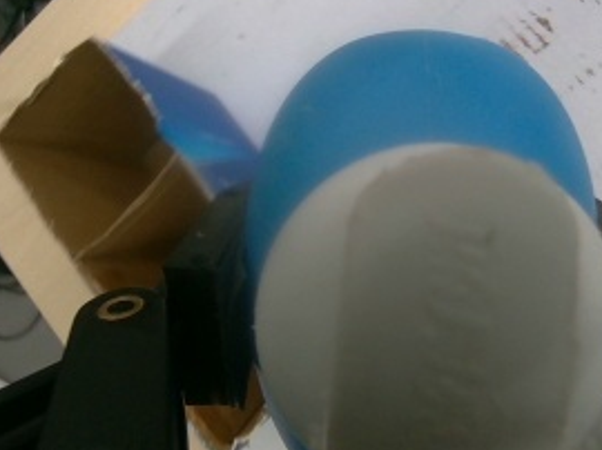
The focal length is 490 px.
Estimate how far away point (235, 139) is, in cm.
40.4
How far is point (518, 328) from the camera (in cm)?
6.2
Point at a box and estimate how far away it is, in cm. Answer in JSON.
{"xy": [123, 143], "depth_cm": 42.0}
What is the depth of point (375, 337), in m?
0.06
